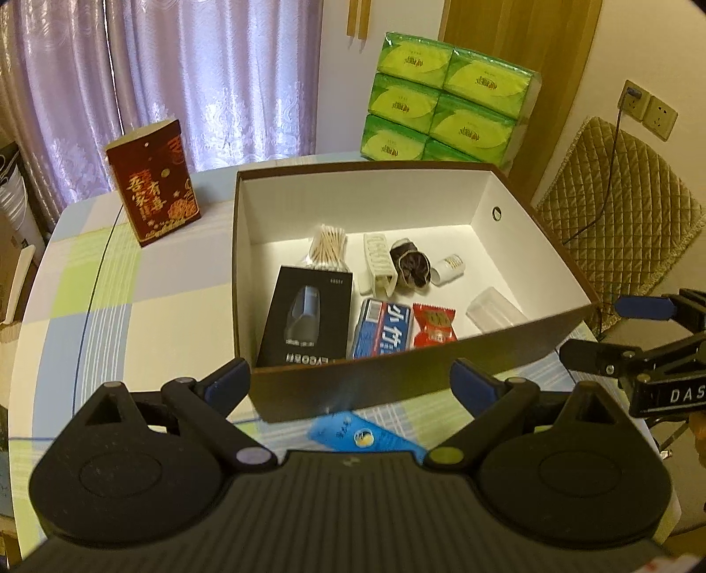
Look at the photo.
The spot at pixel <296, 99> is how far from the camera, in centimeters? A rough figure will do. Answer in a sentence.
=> Seen from the camera, the spot at pixel <296, 99> lies at a depth of 119 cm.
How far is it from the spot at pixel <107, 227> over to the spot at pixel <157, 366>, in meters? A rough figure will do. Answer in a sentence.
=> Taking depth into account, the spot at pixel <107, 227> and the spot at pixel <157, 366> are 0.29 m apart.
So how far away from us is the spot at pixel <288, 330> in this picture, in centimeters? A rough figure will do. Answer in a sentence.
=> The range from the camera to the spot at pixel <288, 330> is 30 cm.
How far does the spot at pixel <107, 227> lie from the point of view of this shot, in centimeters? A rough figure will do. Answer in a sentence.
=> From the viewpoint of this photo, the spot at pixel <107, 227> is 42 cm away.
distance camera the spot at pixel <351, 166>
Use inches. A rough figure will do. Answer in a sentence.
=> From where the picture was taken, the spot at pixel <351, 166> is about 15 in away.
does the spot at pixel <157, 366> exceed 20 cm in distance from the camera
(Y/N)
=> Y
